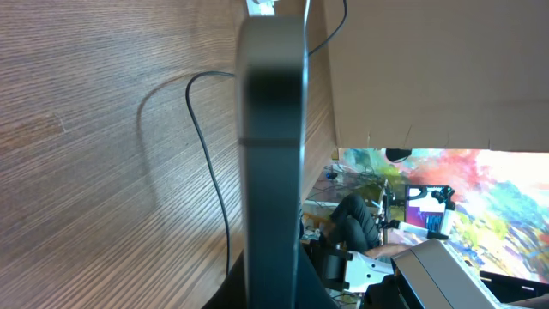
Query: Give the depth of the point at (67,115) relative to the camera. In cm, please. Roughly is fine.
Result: 24 cm.
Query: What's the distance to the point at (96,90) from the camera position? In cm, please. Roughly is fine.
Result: 26 cm.
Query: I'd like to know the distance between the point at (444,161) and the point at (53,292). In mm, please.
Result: 2332 mm.
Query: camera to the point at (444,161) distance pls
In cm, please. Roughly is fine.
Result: 206 cm.
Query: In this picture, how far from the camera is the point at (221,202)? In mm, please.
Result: 425 mm.
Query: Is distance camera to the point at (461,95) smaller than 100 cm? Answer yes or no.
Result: Yes.
